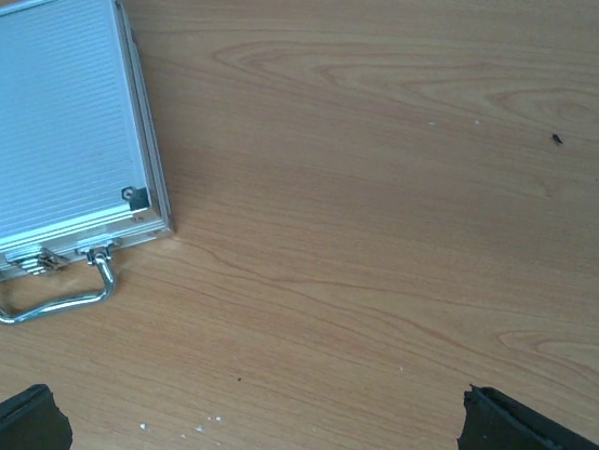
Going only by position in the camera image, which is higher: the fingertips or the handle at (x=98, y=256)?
the handle at (x=98, y=256)
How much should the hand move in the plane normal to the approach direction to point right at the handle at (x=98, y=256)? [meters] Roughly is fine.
0.12 meters left and 0.06 meters down
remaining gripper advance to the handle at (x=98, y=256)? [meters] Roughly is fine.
0.21 meters
